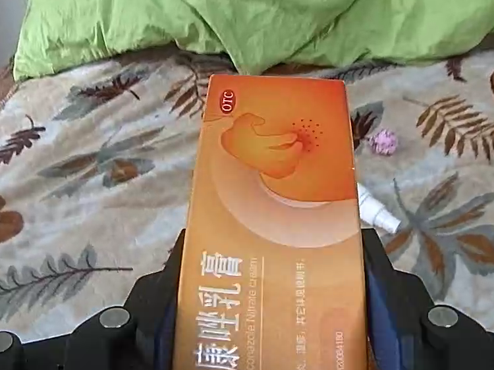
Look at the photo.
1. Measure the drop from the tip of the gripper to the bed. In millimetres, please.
The drop is 162 millimeters.
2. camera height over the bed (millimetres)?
It's 263 millimeters up.
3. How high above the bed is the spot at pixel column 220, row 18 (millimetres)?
It's 97 millimeters up.
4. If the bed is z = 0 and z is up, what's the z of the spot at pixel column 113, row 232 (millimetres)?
It's 0 millimeters up.
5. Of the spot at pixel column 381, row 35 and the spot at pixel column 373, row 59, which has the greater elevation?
The spot at pixel column 381, row 35 is higher.
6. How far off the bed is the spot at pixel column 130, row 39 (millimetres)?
Its height is 80 millimeters.
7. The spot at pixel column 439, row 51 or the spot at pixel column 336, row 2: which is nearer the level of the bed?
The spot at pixel column 439, row 51 is lower.
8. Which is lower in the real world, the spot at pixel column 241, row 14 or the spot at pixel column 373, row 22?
The spot at pixel column 373, row 22 is lower.
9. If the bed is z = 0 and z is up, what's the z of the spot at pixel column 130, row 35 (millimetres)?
Its height is 85 millimeters.
